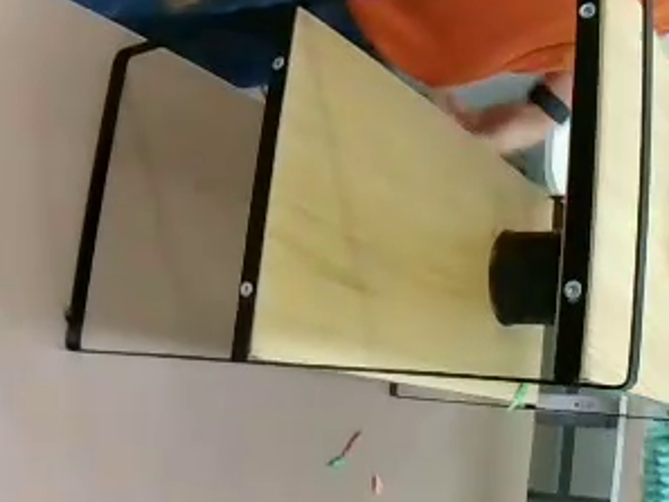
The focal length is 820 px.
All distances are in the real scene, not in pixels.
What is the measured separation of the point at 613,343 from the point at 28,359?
1.152 ft

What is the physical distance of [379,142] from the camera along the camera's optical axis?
0.524 metres

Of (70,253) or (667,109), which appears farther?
(70,253)

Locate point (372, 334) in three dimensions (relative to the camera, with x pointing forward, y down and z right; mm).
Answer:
(513, 52, 24)

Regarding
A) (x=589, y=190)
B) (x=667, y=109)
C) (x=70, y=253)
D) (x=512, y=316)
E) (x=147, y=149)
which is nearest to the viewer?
(x=589, y=190)

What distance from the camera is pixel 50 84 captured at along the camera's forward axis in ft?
1.670

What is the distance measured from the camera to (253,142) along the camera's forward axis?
67.2 cm

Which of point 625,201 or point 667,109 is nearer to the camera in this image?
point 625,201

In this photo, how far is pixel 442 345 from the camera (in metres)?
0.587

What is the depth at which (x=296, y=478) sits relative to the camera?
0.702 m

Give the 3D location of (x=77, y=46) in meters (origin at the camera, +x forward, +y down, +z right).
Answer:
(0.526, -0.141, -0.173)

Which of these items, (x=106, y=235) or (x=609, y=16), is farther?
(x=106, y=235)

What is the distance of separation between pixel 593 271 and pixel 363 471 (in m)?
0.519

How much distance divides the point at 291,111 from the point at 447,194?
0.181 metres

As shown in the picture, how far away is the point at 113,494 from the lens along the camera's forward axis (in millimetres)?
537

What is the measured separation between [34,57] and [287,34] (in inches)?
6.69

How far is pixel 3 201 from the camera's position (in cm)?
47.9

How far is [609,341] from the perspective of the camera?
0.325m

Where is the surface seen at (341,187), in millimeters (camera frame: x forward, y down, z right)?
(490, -38, 4)

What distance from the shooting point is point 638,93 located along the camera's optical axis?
1.204 ft

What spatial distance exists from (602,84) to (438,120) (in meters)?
0.250

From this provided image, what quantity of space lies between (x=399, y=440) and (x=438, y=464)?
9.4cm

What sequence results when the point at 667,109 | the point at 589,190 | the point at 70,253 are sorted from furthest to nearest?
the point at 70,253, the point at 667,109, the point at 589,190
